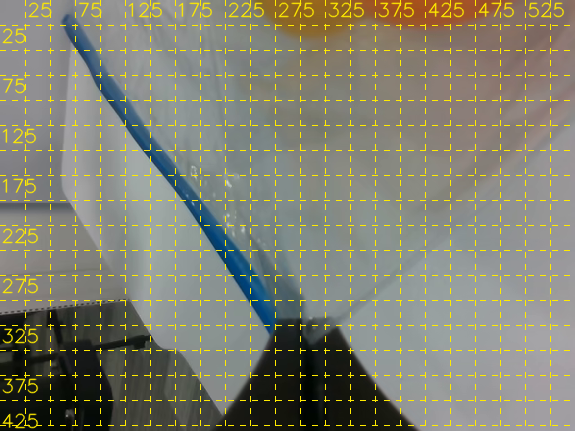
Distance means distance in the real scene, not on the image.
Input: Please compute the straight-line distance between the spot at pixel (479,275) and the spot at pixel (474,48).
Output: ~0.08 meters
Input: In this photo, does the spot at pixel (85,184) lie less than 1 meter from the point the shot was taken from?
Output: Yes
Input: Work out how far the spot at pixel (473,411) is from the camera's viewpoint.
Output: About 0.20 meters from the camera.
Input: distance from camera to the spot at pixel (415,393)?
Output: The spot at pixel (415,393) sits about 0.22 meters away.
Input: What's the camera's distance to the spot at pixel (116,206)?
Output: I'd say 0.54 meters.
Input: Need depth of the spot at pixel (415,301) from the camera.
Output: About 0.22 meters.
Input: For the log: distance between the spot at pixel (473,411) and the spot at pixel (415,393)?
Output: That's roughly 0.03 meters.
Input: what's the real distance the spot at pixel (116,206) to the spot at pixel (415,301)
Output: About 0.39 meters apart.
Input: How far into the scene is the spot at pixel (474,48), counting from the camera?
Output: That's 0.20 meters.
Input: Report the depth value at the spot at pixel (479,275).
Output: Estimated at 0.20 meters.
